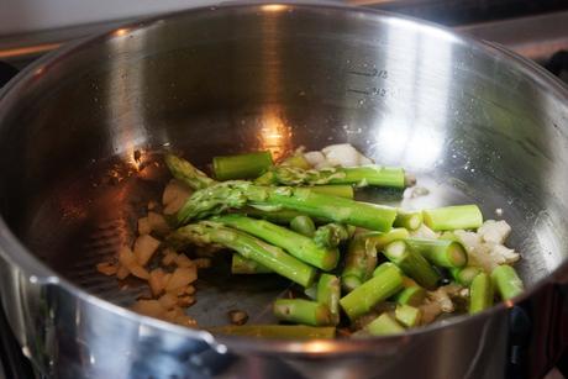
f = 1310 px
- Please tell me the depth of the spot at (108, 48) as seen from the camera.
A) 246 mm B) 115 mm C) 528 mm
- C) 528 mm
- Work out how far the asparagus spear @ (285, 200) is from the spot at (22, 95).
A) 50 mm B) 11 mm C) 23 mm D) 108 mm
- D) 108 mm
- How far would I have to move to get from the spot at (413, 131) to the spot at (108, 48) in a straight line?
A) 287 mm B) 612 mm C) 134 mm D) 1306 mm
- C) 134 mm
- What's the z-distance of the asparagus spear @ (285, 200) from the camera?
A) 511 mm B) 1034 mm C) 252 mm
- A) 511 mm
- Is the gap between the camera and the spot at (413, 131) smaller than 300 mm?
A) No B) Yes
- A) No
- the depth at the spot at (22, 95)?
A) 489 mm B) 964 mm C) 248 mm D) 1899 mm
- A) 489 mm
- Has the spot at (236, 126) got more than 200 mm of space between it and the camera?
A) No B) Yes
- B) Yes
